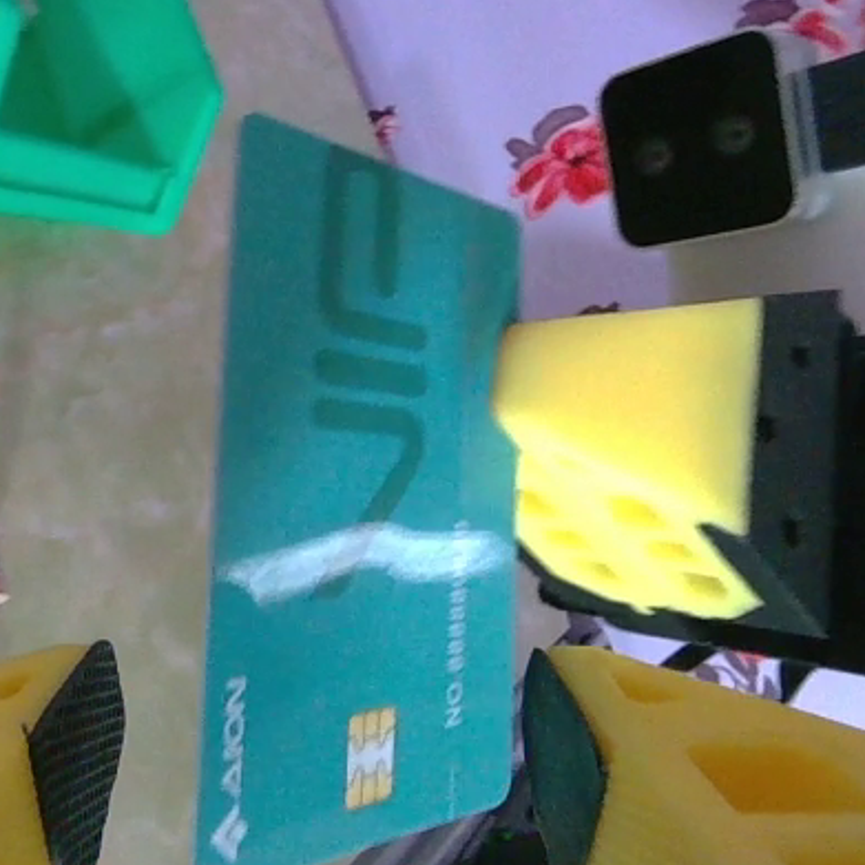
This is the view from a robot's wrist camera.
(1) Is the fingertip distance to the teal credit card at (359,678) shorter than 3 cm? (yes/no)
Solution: Yes.
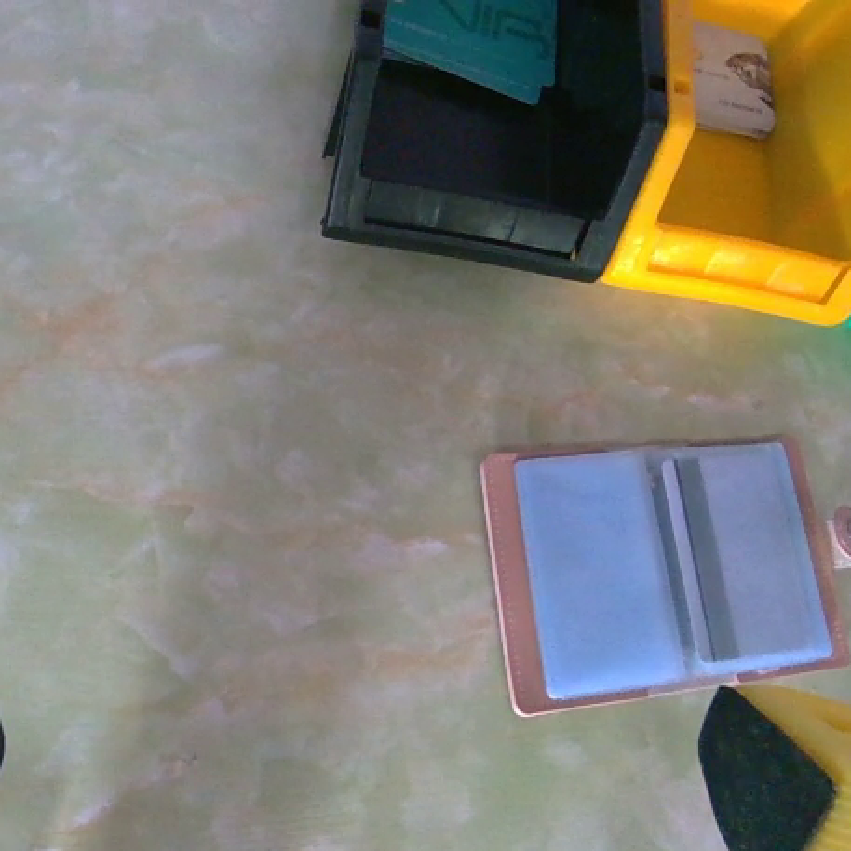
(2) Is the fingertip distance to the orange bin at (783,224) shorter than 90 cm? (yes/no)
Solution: Yes.
